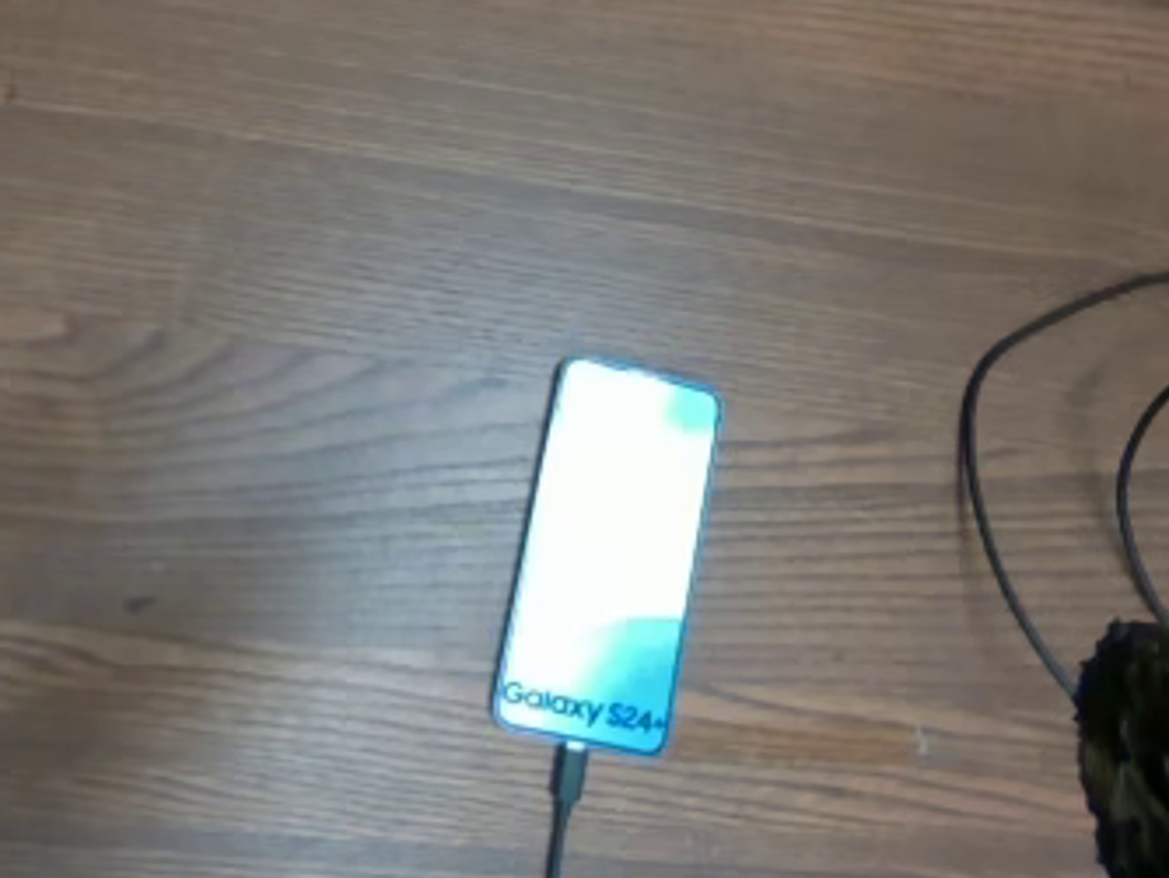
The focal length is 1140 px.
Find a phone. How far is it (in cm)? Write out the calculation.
Position in the image: (617, 512)
Edges: (575, 739), (649, 372)
Apparent span = sqrt((649 - 575)**2 + (739 - 372)**2) = 374 px
Real span ~ 15.8 cm
Depth = focal length * real span / apparent span = 1140 * 15.8 / 374 = 48.2 cm
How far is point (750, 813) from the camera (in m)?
0.48
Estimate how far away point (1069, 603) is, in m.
0.53
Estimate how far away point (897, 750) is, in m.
0.50
